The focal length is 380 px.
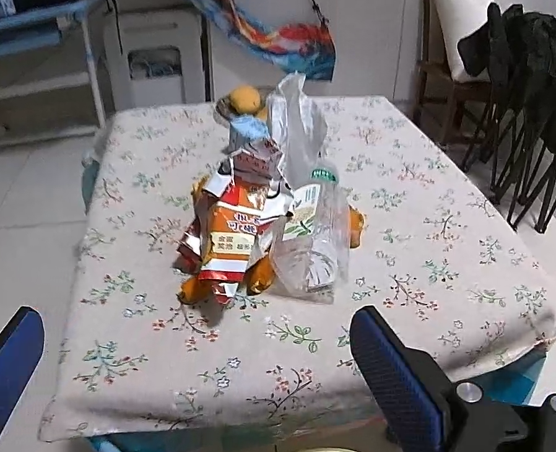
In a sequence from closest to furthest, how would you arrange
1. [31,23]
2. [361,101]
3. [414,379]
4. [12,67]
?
[414,379] < [361,101] < [31,23] < [12,67]

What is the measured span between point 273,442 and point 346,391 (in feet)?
0.44

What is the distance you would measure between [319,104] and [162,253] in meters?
0.41

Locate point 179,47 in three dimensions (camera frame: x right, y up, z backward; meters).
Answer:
(-0.327, 0.635, -1.217)

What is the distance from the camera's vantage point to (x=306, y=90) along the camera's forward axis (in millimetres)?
1431

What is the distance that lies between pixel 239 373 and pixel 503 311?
0.828 feet

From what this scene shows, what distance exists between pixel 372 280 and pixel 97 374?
249 millimetres

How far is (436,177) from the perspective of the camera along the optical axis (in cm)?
48.5

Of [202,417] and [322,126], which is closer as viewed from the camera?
[202,417]

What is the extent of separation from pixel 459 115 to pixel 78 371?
1.70m

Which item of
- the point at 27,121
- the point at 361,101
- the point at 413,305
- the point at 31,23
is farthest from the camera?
the point at 27,121

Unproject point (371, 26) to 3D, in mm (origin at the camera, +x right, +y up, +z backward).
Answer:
(399, 753, -1311)

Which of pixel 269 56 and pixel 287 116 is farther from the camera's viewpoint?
pixel 269 56

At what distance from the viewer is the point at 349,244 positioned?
378mm

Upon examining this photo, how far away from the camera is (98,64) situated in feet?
4.02

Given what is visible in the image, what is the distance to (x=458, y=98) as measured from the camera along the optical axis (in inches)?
48.41

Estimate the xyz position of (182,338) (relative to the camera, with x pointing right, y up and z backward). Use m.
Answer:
(-0.072, -0.089, -0.284)

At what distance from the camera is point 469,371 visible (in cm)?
31.9

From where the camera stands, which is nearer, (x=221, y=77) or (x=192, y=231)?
(x=192, y=231)

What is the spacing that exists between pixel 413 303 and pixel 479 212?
183mm

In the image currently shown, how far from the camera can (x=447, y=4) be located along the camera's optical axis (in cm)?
117.2

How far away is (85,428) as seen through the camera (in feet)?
0.77

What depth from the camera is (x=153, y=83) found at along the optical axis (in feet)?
4.19
